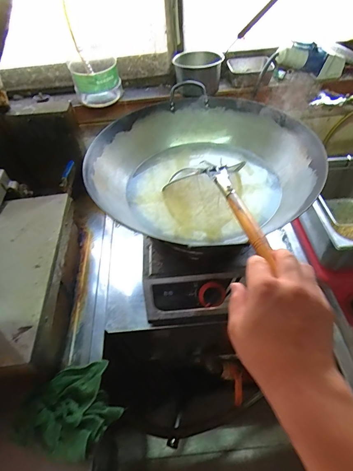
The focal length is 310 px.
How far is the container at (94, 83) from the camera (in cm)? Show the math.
Edges: (73, 82), (121, 82)
Physical size ≈ 14.7 cm
Size in pixels = 121 - 73 = 48 px
Depth = focal length × physical size / size in pixels = 310 × 14.7 / 48 = 94.9 cm
